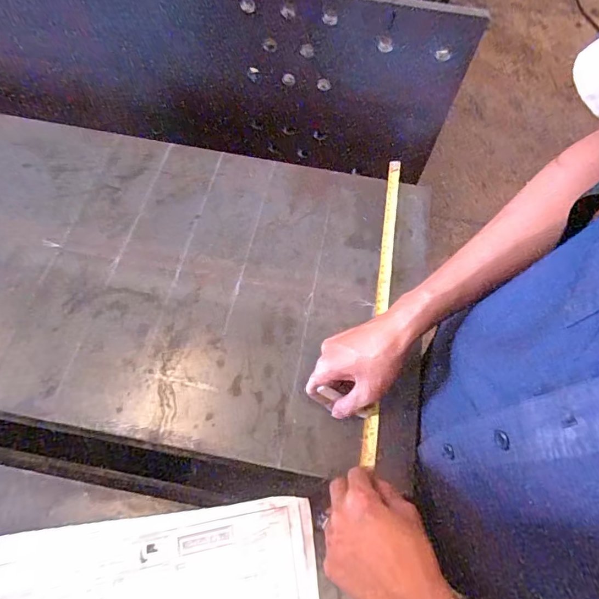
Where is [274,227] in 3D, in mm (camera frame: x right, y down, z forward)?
(-33, -99, 577)

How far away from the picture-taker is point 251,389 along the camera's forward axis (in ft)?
1.642

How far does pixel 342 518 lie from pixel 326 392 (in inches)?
4.82

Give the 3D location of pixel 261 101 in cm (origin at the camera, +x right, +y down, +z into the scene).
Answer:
(-8.0, -41.5, 85.9)

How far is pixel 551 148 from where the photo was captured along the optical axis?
5.437ft

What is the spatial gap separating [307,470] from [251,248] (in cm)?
27.1

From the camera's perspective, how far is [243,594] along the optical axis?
0.431 m

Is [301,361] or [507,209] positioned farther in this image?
[301,361]

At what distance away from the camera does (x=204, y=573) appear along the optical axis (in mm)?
436

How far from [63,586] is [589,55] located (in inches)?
24.98

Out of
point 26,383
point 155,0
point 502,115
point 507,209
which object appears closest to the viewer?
point 507,209

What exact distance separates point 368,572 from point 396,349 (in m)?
0.175

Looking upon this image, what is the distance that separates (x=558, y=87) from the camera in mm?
1720

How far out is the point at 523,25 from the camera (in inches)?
72.21

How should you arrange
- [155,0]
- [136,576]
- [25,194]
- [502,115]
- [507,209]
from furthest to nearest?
[502,115]
[155,0]
[25,194]
[136,576]
[507,209]

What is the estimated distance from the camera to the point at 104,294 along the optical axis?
1.756 feet

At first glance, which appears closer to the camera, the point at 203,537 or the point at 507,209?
the point at 507,209

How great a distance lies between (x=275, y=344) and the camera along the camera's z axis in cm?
52.1

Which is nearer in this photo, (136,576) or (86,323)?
(136,576)

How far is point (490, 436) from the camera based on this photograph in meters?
0.323

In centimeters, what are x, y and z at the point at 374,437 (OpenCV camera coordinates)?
(8.1, 14.6, 47.9)

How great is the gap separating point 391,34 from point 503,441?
0.643m

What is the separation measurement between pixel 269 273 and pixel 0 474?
0.344 meters
